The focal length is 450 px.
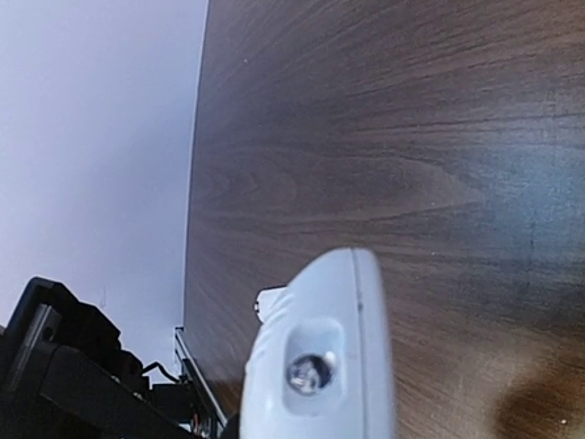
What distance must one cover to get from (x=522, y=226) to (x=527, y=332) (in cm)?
3.8

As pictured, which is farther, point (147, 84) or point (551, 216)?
point (147, 84)

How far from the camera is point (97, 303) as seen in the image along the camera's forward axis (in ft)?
2.414

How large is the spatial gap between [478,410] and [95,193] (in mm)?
701

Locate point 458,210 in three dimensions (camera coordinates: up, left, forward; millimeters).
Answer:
(3, -69, 176)

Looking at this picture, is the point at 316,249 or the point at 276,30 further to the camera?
the point at 276,30

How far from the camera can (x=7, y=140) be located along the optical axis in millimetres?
648

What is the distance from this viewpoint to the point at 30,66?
650mm

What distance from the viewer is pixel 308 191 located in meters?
0.308

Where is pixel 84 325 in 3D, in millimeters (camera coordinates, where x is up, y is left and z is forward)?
(-43, 83, 163)

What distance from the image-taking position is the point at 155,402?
570 millimetres

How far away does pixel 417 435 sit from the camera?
19.0cm

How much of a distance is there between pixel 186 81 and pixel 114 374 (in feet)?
2.157

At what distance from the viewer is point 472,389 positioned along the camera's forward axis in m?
0.162

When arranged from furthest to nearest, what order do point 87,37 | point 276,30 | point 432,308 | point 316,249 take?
point 87,37 → point 276,30 → point 316,249 → point 432,308

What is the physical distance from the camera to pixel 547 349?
131 millimetres

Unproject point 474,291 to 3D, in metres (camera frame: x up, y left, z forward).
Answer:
(-0.029, -0.072, 0.166)

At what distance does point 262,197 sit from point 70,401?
0.291m

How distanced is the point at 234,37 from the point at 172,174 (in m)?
0.305

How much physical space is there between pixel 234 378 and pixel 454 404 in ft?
1.083

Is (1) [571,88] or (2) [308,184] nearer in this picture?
(1) [571,88]

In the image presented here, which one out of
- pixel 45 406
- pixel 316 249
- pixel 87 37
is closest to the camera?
pixel 45 406

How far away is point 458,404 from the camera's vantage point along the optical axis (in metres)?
0.168
